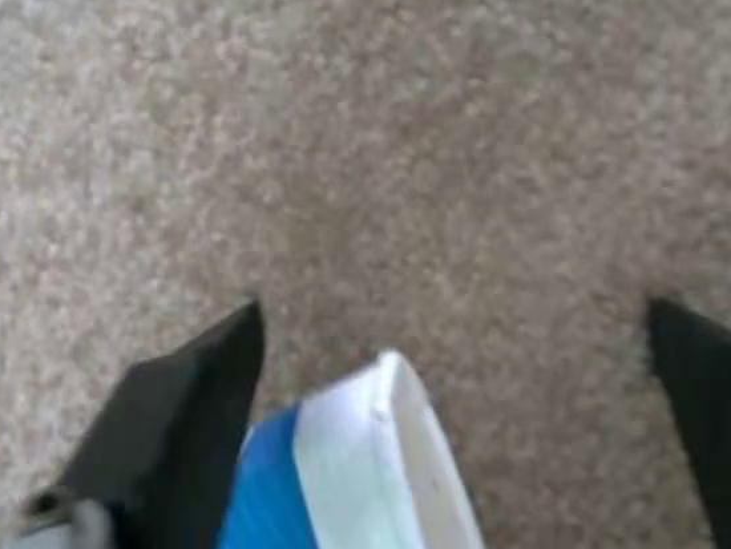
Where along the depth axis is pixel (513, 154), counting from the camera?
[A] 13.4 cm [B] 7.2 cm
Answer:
[A]
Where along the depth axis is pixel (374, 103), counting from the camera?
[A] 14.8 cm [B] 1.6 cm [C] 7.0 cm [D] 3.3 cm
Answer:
[A]
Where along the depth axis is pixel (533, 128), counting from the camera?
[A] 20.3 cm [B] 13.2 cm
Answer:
[B]
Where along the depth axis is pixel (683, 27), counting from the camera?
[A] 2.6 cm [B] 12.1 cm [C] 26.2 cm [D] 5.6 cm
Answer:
[B]
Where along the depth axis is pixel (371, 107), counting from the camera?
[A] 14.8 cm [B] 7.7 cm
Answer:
[A]
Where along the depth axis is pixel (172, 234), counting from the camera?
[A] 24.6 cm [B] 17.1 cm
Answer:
[B]
